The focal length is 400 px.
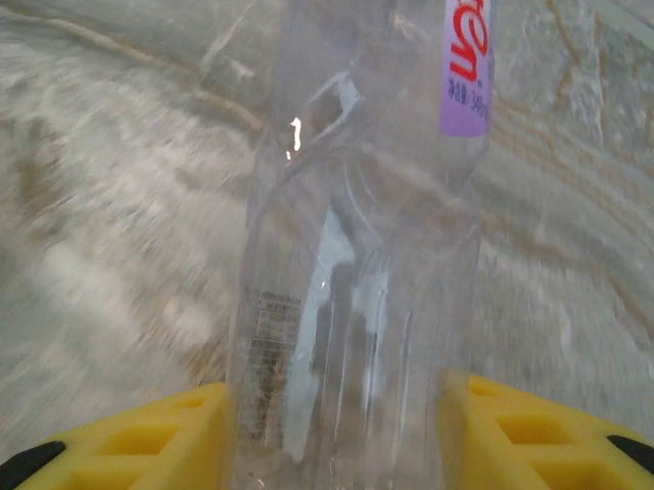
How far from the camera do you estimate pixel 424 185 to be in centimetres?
13.0

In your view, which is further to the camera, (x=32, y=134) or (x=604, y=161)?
(x=604, y=161)

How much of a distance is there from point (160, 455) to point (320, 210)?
0.232 feet

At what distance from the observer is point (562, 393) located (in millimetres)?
145

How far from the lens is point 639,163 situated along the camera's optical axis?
0.163 metres

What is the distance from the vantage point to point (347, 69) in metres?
0.138

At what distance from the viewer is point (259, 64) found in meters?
0.140

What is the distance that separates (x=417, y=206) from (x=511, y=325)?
5.9cm

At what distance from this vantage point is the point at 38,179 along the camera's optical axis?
124mm

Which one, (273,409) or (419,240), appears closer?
(273,409)

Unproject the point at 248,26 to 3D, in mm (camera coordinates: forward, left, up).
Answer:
(141, 28, 78)

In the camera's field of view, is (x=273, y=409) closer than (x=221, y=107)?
Yes

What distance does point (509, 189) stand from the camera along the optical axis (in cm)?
15.1

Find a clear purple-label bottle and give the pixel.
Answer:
[347,256]

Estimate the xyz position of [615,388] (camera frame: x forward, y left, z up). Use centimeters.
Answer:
(14.9, -10.8, -5.4)

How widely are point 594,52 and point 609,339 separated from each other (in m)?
0.118

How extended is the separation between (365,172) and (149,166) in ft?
0.230

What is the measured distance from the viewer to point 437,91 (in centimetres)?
13.4
